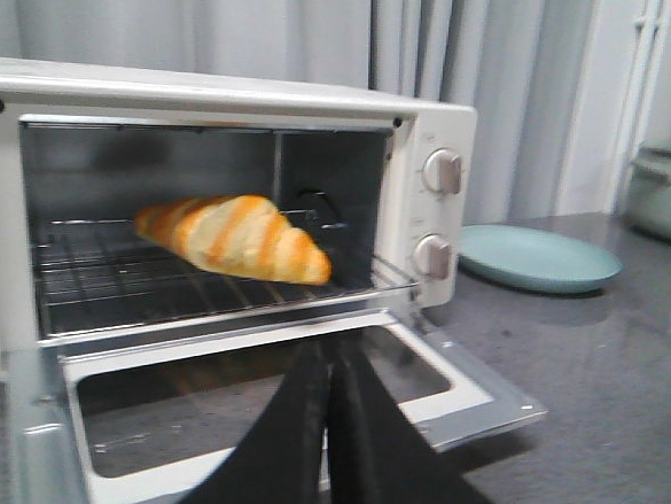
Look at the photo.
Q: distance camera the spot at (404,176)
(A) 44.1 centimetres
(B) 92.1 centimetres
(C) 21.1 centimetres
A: A
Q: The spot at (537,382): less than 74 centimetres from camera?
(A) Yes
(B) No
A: A
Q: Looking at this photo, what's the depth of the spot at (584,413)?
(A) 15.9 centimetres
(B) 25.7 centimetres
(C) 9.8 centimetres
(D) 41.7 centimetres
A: D
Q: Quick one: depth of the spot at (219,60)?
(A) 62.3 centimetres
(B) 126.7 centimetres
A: A
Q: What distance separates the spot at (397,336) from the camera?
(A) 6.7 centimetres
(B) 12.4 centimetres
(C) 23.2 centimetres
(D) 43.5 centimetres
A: D
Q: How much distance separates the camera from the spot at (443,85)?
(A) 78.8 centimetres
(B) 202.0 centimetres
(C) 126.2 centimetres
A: A
